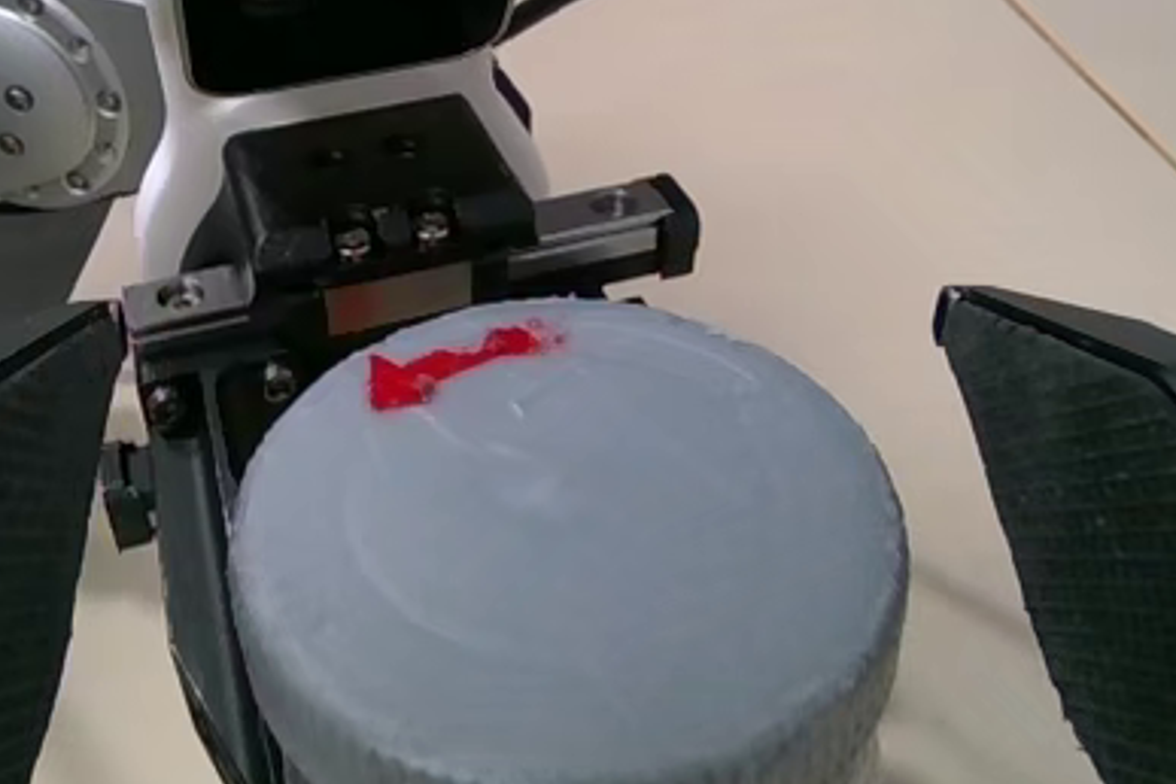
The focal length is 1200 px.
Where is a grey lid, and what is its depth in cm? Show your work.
Location: (572, 609)
Opposite edges: (235, 586), (904, 586)
Size in pixels = 904 - 235 = 669 px
True size ≈ 4.6 cm
Distance = focal length * true size / size in pixels = 1200 * 4.6 / 669 = 8.3 cm
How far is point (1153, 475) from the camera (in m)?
0.07
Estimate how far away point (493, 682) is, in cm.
7.4
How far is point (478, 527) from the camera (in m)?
0.08
